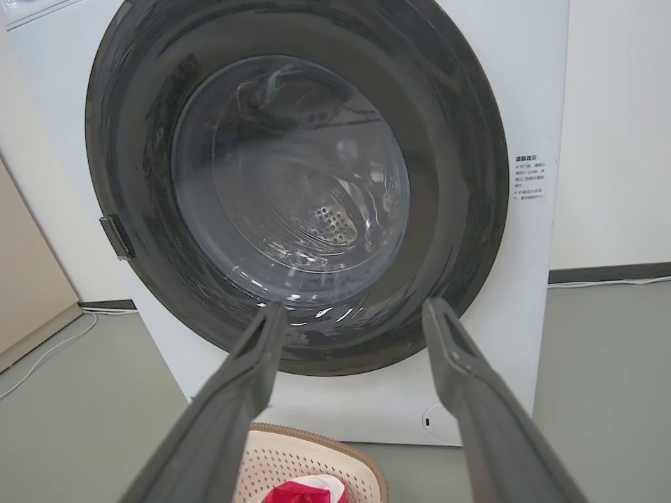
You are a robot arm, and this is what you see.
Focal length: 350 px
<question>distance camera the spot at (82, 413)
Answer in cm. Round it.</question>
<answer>84</answer>
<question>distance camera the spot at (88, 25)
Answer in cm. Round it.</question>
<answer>41</answer>
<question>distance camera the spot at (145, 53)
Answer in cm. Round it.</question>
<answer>38</answer>
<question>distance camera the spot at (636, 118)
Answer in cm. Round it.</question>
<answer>77</answer>
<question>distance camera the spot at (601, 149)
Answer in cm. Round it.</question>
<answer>82</answer>
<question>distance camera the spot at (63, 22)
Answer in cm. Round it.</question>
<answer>42</answer>
